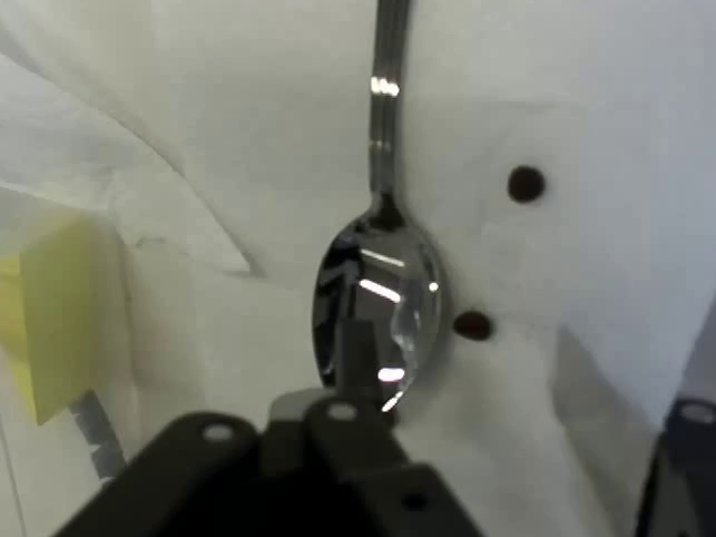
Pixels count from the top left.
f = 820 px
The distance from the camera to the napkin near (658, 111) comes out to 0.172 m.
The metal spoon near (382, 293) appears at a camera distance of 0.204 m.
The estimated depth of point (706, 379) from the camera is 0.191 m.
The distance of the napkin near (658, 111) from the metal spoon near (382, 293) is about 0.075 m.
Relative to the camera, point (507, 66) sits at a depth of 0.182 m.
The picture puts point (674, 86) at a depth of 0.169 m.
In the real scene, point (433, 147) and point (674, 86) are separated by 0.054 m, point to point.
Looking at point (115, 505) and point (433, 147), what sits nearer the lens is point (115, 505).
